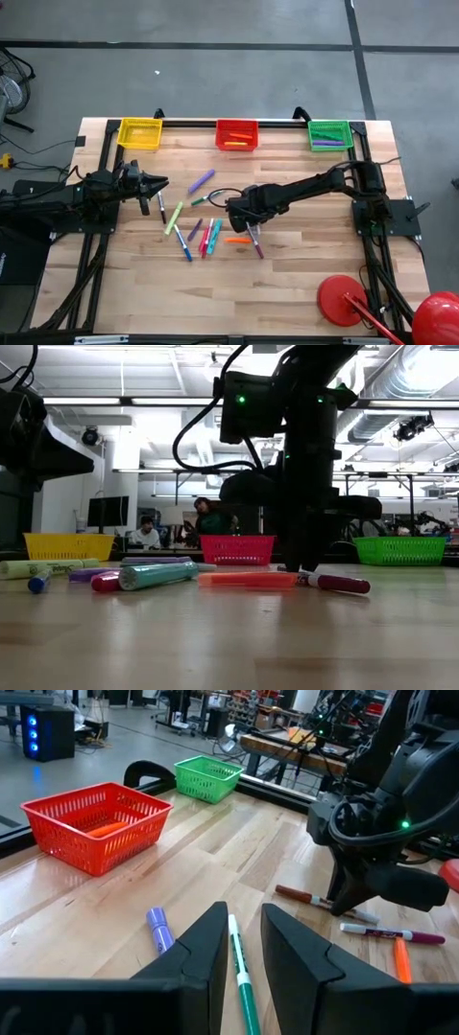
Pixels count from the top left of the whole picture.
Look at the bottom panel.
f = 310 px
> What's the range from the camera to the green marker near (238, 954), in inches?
11.2
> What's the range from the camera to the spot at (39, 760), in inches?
130.3
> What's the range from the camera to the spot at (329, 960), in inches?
2.6
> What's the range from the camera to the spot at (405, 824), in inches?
12.1
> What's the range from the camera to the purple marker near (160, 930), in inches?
11.0
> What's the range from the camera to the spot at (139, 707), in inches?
236.4
